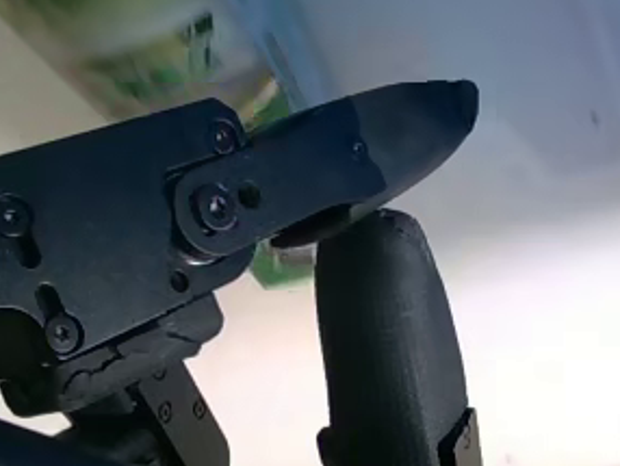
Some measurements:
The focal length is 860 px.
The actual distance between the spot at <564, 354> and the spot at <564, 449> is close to 167 mm.
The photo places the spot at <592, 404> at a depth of 421 mm.
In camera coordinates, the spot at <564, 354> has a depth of 352 mm.
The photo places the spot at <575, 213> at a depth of 253 mm.
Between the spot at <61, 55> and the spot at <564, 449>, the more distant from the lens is the spot at <564, 449>.
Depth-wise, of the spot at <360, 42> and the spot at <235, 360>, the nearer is the spot at <360, 42>.
